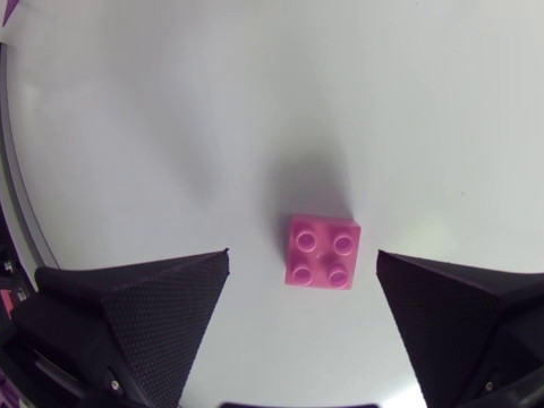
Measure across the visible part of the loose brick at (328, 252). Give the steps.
True span ≈ 3.1 cm
Opposite edges: (286, 249), (356, 255)
Apparent span = √((356 − 286)² + (255 − 249)²) = 70 px
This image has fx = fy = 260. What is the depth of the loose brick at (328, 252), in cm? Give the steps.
Depth = focal length × true span / apparent span = 260 × 3.1 / 70 = 11.5 cm
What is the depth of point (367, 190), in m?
0.13
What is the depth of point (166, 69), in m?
0.13
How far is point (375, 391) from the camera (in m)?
0.14
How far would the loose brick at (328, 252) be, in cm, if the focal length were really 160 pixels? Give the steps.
Depth = focal length × true span / apparent span = 160 × 3.1 / 70 = 7.1 cm
